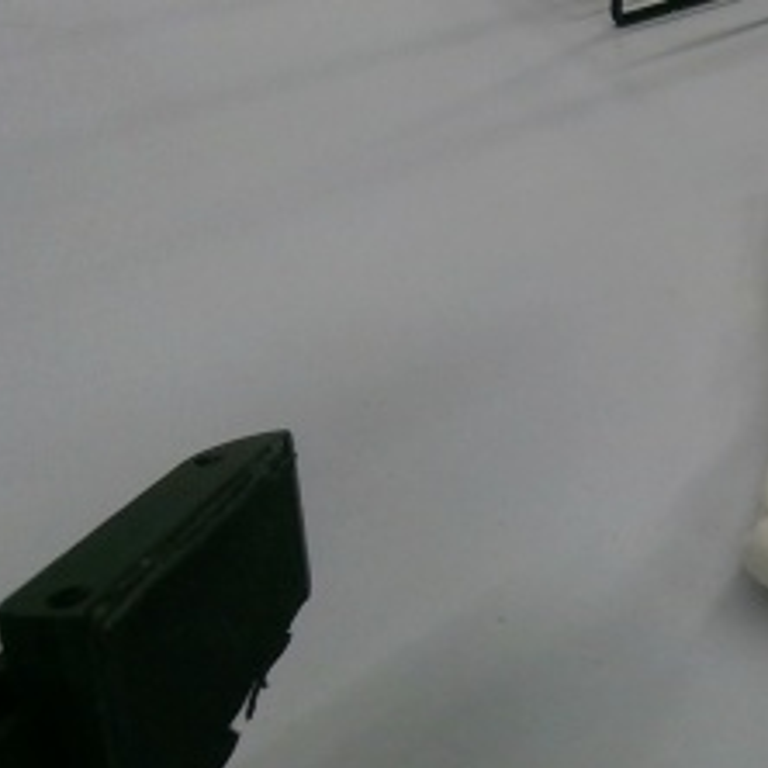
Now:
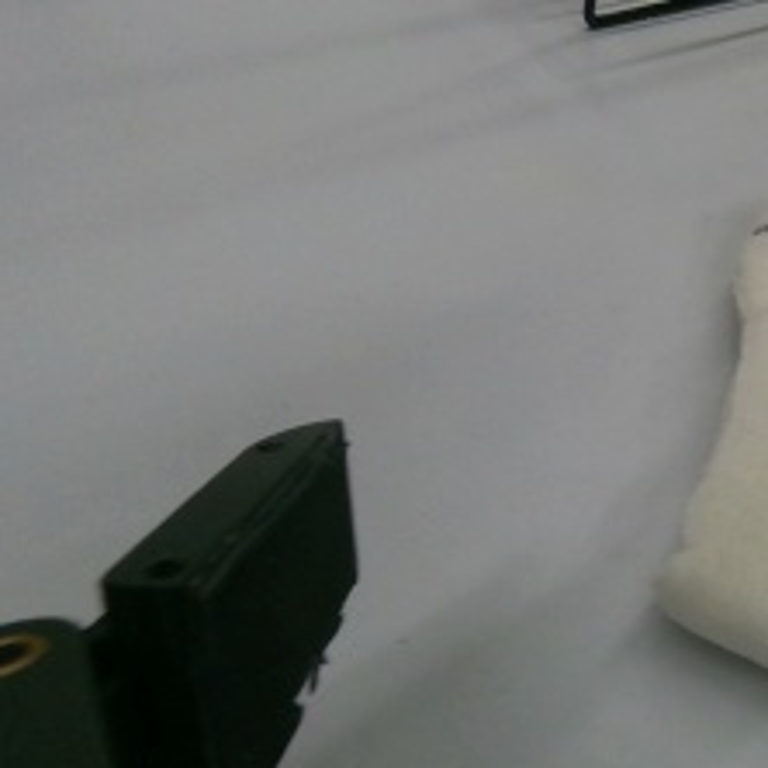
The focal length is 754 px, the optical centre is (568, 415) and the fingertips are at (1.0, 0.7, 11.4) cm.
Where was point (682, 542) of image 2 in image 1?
[766, 509]
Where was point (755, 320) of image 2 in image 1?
out of view
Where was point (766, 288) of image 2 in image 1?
out of view
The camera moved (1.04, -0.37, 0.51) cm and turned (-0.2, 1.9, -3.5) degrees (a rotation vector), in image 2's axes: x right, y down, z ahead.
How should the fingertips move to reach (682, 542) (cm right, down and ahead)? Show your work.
Match in image 1: (766, 509)
Lens distortion: small
Without the rotation = (766, 509) rotated by (0.2, -1.9, 3.5) degrees = (733, 517)
Parallax in x = 733 − 682 = 51 px
Pixels from centre = 733 − 568 = 165 px
Depth = (focal length × move right − pixels from centre × move ahead) ÷ parallax = (754 × 1.04 − 165 × 0.51) ÷ 51 = (784.16 − 84.15) ÷ 51 = 700.01 ÷ 51 = 13.7 cm
Right of the camera = (x − centre x) × depth ÷ focal length = (682 − 568) × 13.7 ÷ 754 = 2.1 cm
Down from the camera = (y − centre y) × depth ÷ focal length = (542 − 415) × 13.7 ÷ 754 = 2.3 cm
From the fingertips = (right, down, depth) − fingertips = (2.1, 2.3, 13.7) − (1.0, 0.7, 11.4) = (1.1, 1.6, 2.3) cm
Between the fingers? no
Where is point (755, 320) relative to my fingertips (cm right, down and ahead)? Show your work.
Match in image 1: out of view, so can't triangulate
Estimated depth ≈ 16.5 cm
Right of the camera = (x − centre x) × depth ÷ focal length = (755 − 568) × 16.5 ÷ 754 = 4.1 cm
Down from the camera = (y − centre y) × depth ÷ focal length = (320 − 415) × 16.5 ÷ 754 = -2.1 cm
From the fingertips = (right, down, depth) − fingertips = (4.1, -2.1, 16.5) − (1.0, 0.7, 11.4) = (3.1, -2.8, 5.1) cm
Between the fingers? no
